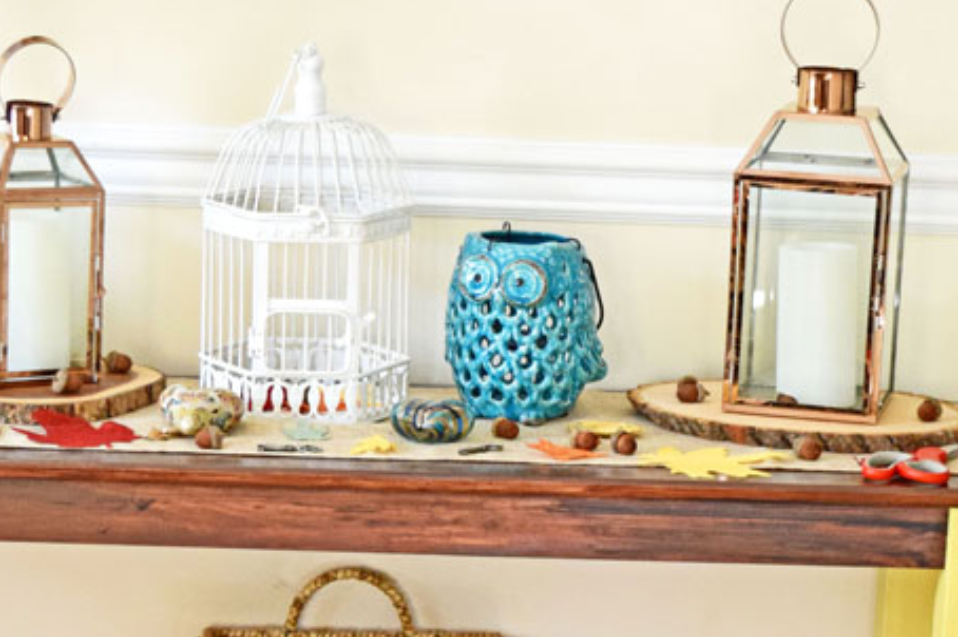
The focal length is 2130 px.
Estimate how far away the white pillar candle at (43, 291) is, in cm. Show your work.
Endpoints: (41, 209), (39, 374)
True size ~ 16.1 cm
Apparent size = sqrt((41 - 39)**2 + (374 - 209)**2) = 165 px
Depth = focal length * true size / apparent size = 2130 * 16.1 / 165 = 207.8 cm
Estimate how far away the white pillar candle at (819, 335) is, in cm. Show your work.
Endpoints: (822, 241), (819, 408)
True size ~ 16.1 cm
Apparent size = sqrt((822 - 819)**2 + (408 - 241)**2) = 167 px
Depth = focal length * true size / apparent size = 2130 * 16.1 / 167 = 205.3 cm
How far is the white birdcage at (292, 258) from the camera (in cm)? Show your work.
Endpoints: (309, 48), (304, 414)
True size ~ 37.3 cm
Apparent size = sqrt((309 - 304)**2 + (414 - 48)**2) = 366 px
Depth = focal length * true size / apparent size = 2130 * 37.3 / 366 = 217.1 cm
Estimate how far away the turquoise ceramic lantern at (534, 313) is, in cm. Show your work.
Endpoints: (522, 230), (522, 423)
True size ~ 18.8 cm
Apparent size = 423 - 230 = 193 px
Depth = focal length * true size / apparent size = 2130 * 18.8 / 193 = 207.5 cm
